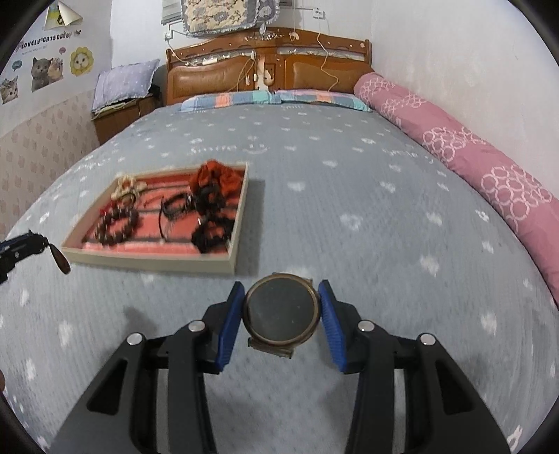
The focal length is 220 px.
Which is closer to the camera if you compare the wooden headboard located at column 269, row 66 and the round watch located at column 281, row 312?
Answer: The round watch
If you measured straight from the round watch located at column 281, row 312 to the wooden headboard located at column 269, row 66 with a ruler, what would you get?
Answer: 72.2 inches
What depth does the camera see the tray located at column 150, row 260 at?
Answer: 9.1 inches
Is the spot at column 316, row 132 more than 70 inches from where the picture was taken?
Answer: No
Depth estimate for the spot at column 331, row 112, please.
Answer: 41.0 inches
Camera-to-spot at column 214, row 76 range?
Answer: 53.4 inches
